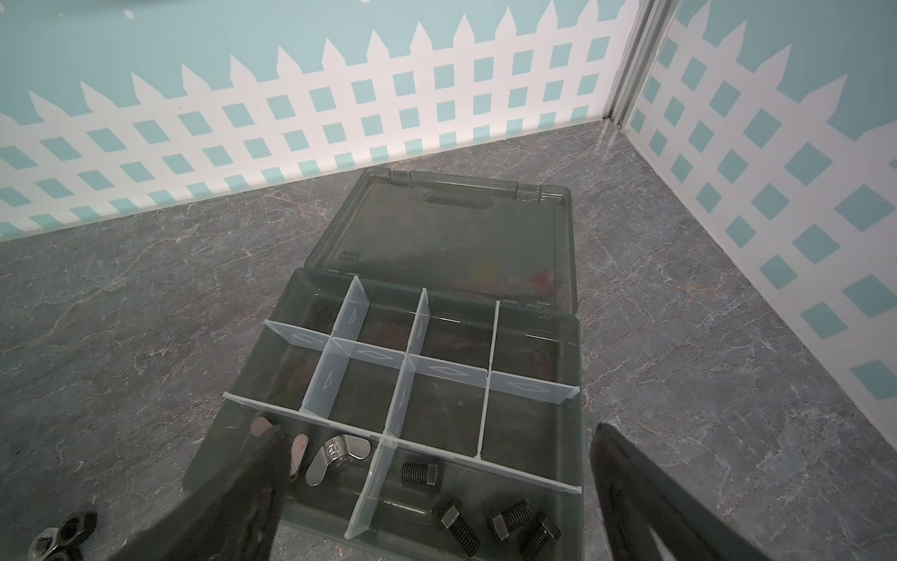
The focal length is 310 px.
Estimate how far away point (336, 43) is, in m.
0.421
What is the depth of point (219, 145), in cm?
48.5
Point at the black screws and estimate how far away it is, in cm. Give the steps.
Position in the image: (510, 519)
Edge pixels: (494, 531), (530, 507)
Size in pixels = sqrt((530 - 494)**2 + (531 - 507)**2) = 43 px
True size ~ 3.4 cm
Depth = focal length * true size / size in pixels = 310 * 3.4 / 43 = 24.5 cm
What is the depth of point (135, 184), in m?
0.501
